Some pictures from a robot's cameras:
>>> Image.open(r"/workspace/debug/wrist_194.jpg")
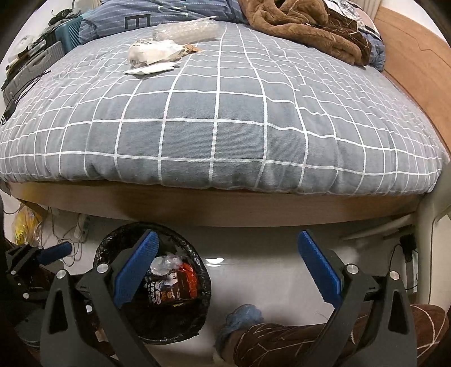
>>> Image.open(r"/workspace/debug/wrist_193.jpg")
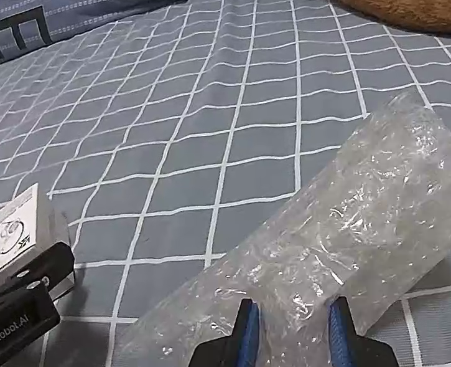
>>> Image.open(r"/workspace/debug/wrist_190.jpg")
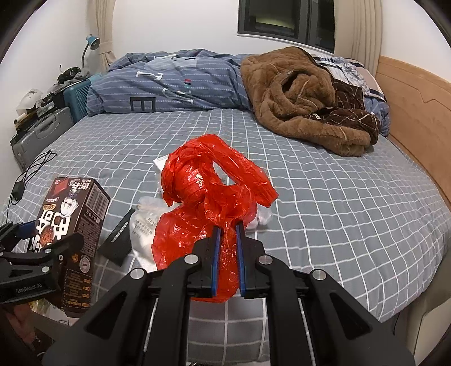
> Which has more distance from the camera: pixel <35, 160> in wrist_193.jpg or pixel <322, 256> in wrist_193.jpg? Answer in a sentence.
I think pixel <35, 160> in wrist_193.jpg.
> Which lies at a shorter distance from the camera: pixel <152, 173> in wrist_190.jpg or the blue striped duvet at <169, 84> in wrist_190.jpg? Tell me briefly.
Should be pixel <152, 173> in wrist_190.jpg.
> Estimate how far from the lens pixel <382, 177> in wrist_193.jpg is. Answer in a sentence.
It's roughly 121mm from the lens.
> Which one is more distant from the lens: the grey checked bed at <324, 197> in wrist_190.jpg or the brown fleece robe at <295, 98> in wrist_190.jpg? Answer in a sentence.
The brown fleece robe is more distant.
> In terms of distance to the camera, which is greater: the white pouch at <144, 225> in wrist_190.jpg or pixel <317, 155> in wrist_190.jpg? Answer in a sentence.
My answer is pixel <317, 155> in wrist_190.jpg.
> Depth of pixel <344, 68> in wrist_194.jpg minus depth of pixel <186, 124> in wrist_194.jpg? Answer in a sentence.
Pixel <344, 68> in wrist_194.jpg is 183mm farther back.
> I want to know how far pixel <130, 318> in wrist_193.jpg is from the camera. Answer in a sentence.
The depth is 190mm.
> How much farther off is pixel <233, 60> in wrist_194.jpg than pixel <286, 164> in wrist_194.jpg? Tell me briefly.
By about 61mm.
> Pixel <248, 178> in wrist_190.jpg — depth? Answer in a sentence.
It's roughly 121mm from the lens.
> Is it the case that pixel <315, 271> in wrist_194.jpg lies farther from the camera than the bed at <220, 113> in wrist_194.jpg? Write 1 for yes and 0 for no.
0
